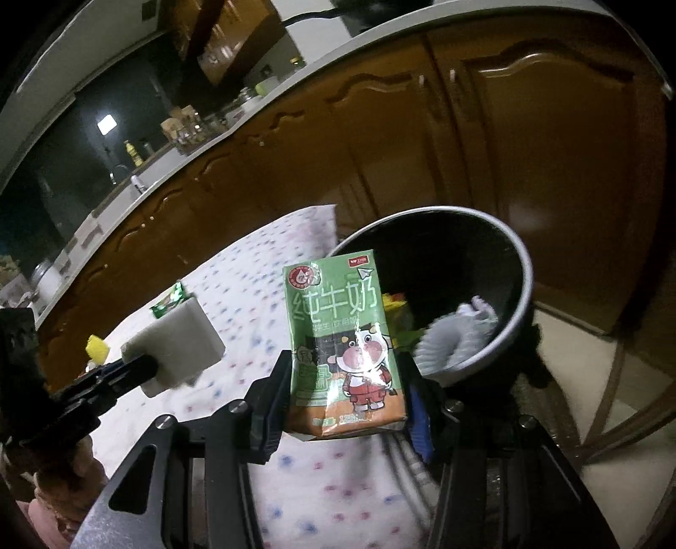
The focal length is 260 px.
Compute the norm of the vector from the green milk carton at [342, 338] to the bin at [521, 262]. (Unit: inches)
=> 6.3 inches
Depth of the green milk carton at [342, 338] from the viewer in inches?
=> 4.2 inches
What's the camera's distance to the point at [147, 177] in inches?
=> 55.5 inches
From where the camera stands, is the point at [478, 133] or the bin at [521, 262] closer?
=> the bin at [521, 262]
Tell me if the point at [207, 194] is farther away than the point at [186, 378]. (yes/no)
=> yes
